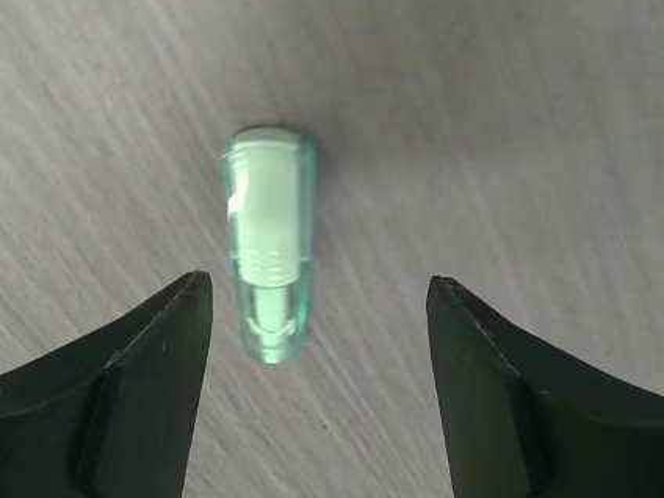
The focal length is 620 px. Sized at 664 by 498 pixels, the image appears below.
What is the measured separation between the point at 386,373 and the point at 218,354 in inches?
2.48

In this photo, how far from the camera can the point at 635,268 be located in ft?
0.669

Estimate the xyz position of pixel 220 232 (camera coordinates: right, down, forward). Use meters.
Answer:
(-0.037, -0.006, 0.202)

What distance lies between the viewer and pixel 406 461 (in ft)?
0.850

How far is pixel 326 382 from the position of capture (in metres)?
0.237

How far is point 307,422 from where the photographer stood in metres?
0.249

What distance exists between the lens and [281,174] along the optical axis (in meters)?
0.177

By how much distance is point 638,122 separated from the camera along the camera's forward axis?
17.7 cm

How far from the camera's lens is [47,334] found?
22.9cm

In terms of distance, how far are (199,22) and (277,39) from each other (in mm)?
22

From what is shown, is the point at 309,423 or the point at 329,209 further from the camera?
the point at 309,423

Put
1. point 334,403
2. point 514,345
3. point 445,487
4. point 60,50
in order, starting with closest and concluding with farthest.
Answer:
point 514,345 → point 60,50 → point 334,403 → point 445,487

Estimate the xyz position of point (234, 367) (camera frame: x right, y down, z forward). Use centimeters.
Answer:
(-3.7, 4.4, 23.5)

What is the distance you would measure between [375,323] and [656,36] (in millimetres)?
125

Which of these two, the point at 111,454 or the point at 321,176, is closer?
the point at 111,454

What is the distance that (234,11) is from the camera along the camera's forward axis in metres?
0.164

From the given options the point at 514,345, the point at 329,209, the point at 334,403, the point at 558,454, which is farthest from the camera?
the point at 334,403

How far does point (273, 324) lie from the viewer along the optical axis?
207 mm

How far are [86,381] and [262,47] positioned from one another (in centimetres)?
11.6

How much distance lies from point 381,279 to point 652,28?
4.33 inches

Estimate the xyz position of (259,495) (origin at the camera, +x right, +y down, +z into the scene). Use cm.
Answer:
(-3.2, 10.8, 27.5)

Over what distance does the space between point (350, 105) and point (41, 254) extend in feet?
0.388

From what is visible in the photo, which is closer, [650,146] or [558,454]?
[558,454]
